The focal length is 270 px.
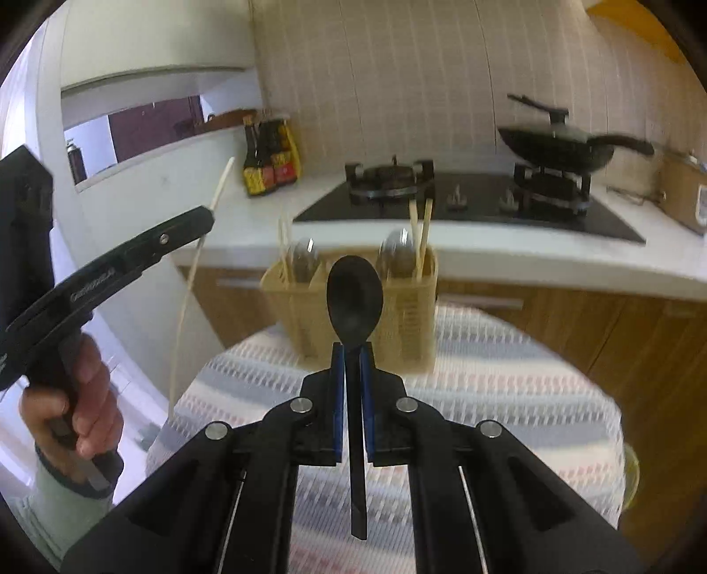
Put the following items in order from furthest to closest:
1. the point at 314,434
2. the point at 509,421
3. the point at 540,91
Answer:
the point at 540,91
the point at 509,421
the point at 314,434

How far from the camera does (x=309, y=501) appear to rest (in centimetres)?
21.2

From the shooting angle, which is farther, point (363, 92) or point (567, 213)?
point (363, 92)

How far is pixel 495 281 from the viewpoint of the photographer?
0.360 meters

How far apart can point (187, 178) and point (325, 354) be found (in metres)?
0.622

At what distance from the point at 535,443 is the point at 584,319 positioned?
28.2cm

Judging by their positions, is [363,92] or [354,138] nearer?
[363,92]

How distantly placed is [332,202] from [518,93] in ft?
2.303

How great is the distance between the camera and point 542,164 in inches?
17.31

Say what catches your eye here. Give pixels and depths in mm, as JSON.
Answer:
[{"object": "sauce bottles", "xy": [269, 154], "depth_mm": 782}]

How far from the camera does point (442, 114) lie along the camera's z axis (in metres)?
0.704

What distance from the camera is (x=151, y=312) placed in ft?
1.757

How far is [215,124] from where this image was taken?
713 millimetres

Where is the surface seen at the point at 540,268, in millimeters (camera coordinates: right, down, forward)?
(266, -26, 317)

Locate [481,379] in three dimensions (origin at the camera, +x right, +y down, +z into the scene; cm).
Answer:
(15.8, 11.3, 29.4)

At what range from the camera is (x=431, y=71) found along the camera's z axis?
24.59 inches

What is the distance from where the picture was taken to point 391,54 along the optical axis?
0.624 metres

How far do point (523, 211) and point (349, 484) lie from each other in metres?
0.501
